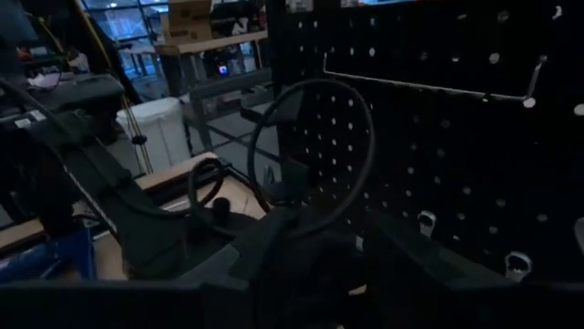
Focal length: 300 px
Find the real distance, not the image one, between point (46, 251) and point (281, 36).
54.2 cm or so.
So how far is point (98, 251) from point (172, 126)?
184.1 cm
Which of point (173, 146) and point (98, 251) is at the greater distance from the camera?
I think point (173, 146).
How much is the distance from point (173, 146) to point (125, 175)?
Best guess: 217.4 cm.
